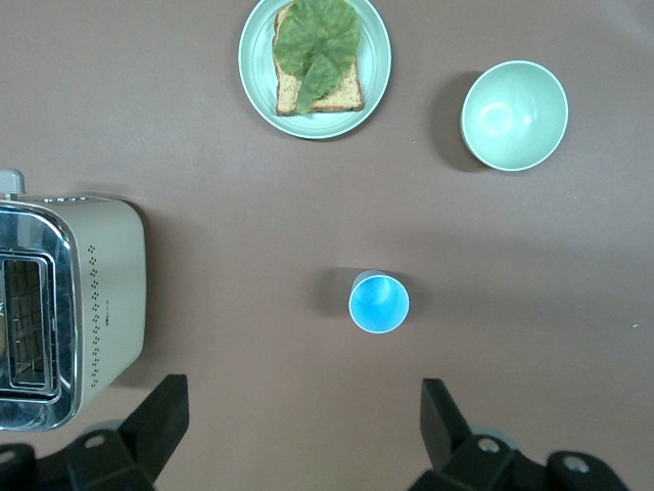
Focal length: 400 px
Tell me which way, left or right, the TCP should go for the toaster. left
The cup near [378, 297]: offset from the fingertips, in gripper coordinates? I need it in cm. 8.1 right; 4.4 down; 41.7 forward
